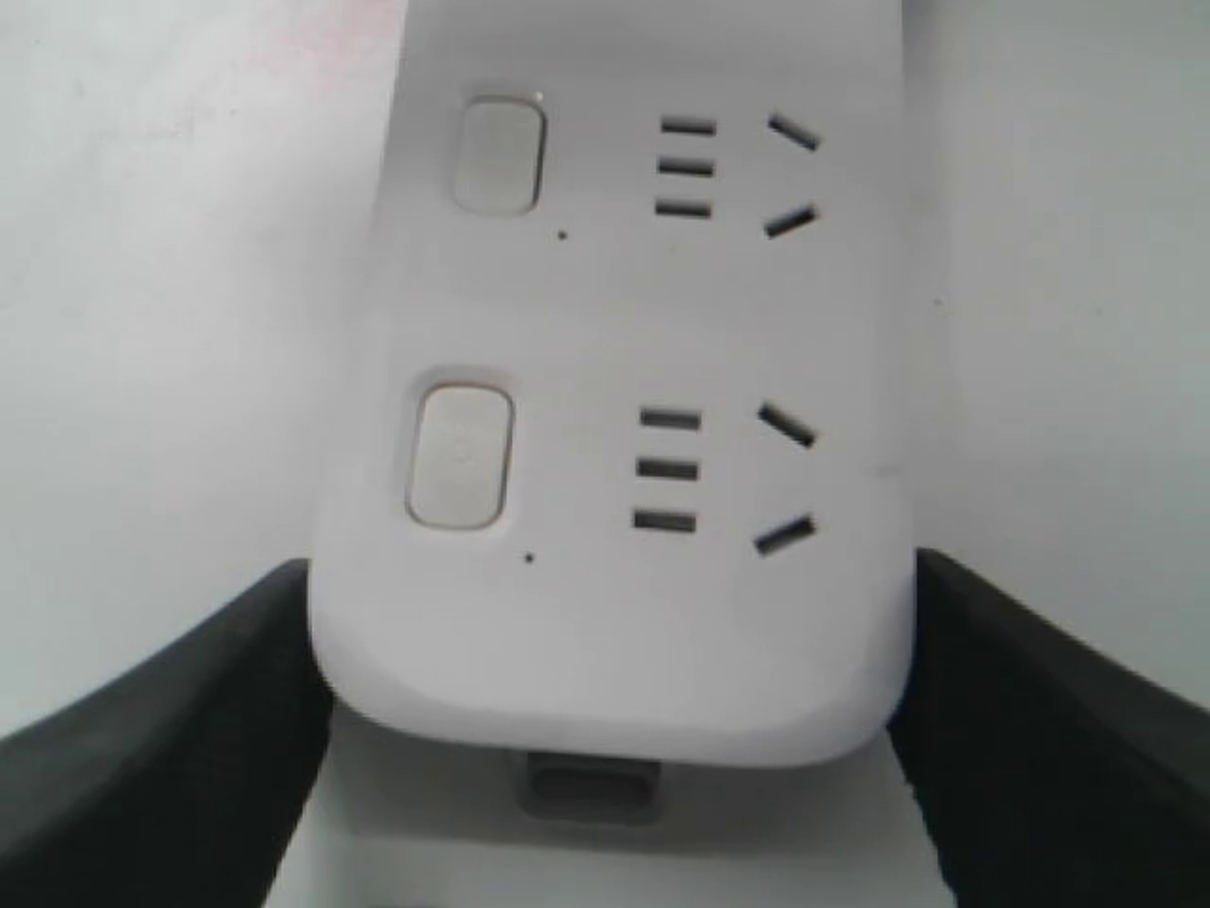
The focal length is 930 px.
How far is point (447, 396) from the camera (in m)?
0.103
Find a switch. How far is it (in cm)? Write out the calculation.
Pixel: (460, 458)
Opposite edges: (451, 529), (469, 386)
Apparent size = √((469 - 451)² + (529 - 386)²) = 144 px
Real size ≈ 1.6 cm
Depth = focal length · real size / apparent size = 930 · 1.6 / 144 = 10.3 cm
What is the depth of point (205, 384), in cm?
14.0
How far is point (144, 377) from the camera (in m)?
0.140
